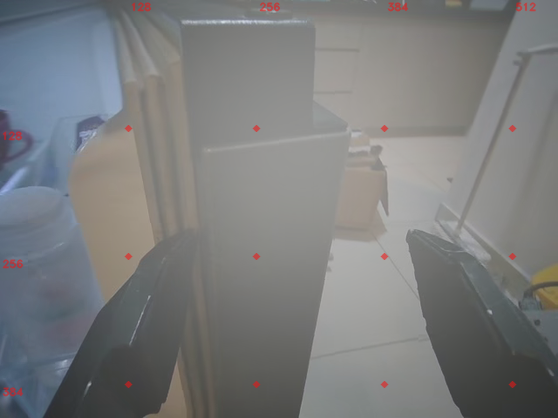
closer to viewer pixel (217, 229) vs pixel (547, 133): Pixel (217, 229).
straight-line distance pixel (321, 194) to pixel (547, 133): 108.8 cm.
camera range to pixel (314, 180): 10.4 cm.
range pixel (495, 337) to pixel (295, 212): 6.1 cm.
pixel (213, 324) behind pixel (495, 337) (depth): 4.8 cm.
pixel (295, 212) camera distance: 10.9 cm.
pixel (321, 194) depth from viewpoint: 10.8 cm.
